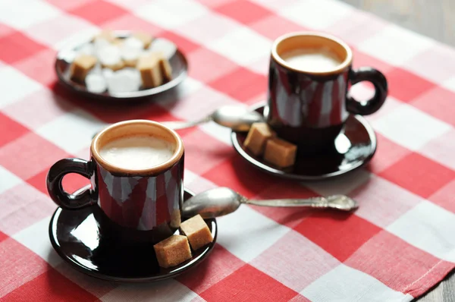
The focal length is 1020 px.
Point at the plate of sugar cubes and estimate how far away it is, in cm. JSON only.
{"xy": [120, 65], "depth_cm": 90.0}
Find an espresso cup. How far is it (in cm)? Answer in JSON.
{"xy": [127, 185], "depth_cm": 67.5}
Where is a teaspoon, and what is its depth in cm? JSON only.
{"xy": [236, 199], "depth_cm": 75.1}
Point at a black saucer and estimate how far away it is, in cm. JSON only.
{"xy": [108, 253], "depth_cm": 70.5}
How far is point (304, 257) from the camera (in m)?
0.734
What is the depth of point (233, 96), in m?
0.917
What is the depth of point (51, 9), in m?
1.039
